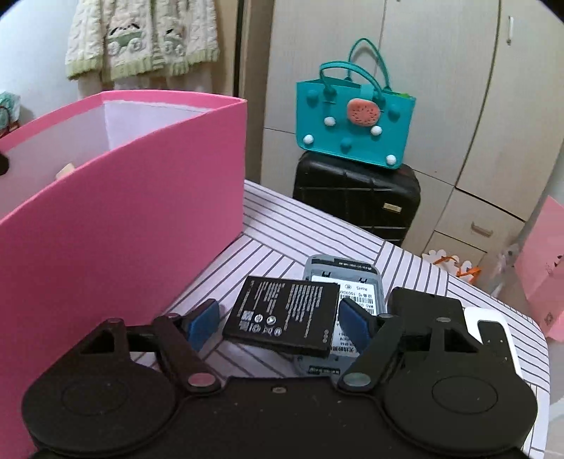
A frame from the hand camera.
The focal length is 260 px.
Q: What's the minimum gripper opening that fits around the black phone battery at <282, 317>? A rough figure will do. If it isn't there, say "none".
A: 5 centimetres
